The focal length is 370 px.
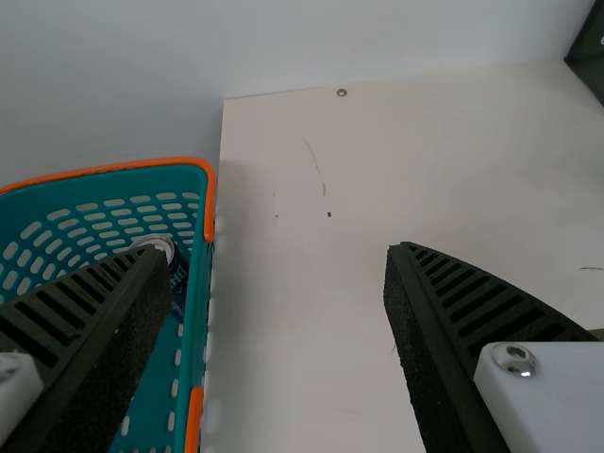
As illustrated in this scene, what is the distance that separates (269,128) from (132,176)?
18.0 cm

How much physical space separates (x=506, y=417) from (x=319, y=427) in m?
0.269

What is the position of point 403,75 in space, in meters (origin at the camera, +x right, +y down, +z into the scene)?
(0.144, -0.206, 0.521)

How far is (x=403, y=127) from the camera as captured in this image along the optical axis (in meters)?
0.466

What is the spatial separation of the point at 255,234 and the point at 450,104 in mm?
309

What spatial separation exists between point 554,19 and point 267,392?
557 millimetres

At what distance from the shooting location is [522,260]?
35.4cm

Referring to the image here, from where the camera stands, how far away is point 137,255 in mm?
108

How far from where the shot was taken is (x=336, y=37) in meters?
0.469

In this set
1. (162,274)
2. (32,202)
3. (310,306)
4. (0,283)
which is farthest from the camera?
(32,202)

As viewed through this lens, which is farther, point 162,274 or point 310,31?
point 310,31

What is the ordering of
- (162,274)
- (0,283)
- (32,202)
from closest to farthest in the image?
(162,274), (0,283), (32,202)

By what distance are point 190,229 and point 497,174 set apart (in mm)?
388

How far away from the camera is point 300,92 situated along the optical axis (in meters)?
0.525

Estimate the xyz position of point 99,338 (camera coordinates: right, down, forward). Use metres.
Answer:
(-0.043, 0.025, 0.077)

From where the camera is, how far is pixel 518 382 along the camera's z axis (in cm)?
6.2

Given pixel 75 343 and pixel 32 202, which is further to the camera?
pixel 32 202

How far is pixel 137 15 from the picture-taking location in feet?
1.416

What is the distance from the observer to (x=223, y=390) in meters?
0.316

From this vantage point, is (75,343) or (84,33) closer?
(75,343)

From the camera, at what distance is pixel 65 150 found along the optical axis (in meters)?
0.589

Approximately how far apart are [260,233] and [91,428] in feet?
1.085

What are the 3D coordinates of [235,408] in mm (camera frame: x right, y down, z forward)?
(-56, 157, 307)
